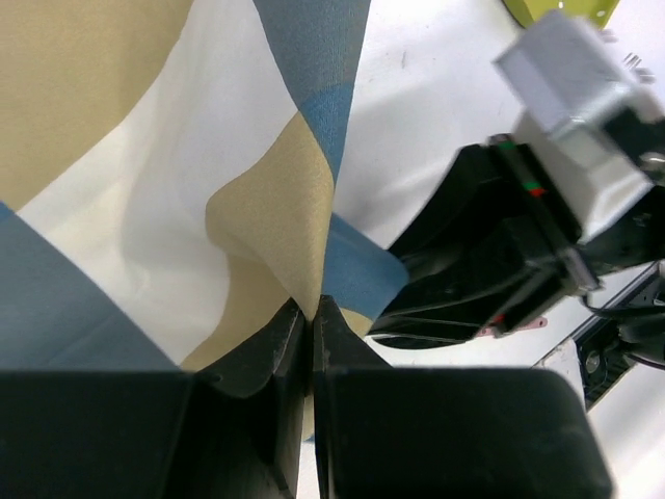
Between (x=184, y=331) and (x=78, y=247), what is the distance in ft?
0.275

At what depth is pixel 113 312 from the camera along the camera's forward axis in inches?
10.21

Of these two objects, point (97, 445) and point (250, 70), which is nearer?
point (97, 445)

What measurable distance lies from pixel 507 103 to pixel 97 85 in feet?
1.139

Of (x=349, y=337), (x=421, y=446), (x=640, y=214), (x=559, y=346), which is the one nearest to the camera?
(x=421, y=446)

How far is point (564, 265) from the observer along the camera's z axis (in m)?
0.159

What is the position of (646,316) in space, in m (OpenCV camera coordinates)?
(0.398, 0.075, 0.500)

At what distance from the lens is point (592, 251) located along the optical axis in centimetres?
18.2

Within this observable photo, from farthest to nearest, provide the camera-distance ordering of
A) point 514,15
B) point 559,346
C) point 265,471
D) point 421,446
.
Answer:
1. point 559,346
2. point 514,15
3. point 265,471
4. point 421,446

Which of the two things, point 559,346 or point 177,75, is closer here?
point 177,75

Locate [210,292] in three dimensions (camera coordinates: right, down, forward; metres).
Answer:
(-0.081, 0.025, 0.281)

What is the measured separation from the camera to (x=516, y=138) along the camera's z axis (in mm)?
181

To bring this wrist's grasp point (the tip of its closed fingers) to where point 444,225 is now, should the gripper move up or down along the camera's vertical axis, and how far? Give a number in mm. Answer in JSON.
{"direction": "up", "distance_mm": 32}

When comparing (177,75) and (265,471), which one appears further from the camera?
(177,75)

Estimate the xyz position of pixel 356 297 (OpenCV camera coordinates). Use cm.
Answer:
(1.3, 1.9, 18.3)

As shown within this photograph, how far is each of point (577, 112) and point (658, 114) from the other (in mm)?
19

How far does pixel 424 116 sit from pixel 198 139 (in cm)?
18.9

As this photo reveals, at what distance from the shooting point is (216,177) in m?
0.271

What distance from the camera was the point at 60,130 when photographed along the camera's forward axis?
22.8 cm

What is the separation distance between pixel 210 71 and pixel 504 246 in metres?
0.213

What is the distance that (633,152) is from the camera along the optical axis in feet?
0.381

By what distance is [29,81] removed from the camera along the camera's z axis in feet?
0.708

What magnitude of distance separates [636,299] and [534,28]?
54.8 cm

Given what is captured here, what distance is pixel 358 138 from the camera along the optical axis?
1.038 ft

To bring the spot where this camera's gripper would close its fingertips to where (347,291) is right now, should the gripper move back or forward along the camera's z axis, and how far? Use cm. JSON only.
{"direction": "forward", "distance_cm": 3.1}

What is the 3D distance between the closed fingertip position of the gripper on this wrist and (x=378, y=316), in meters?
0.065

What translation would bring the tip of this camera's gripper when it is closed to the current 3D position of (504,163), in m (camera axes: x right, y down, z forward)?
(0.080, -0.056, 0.021)
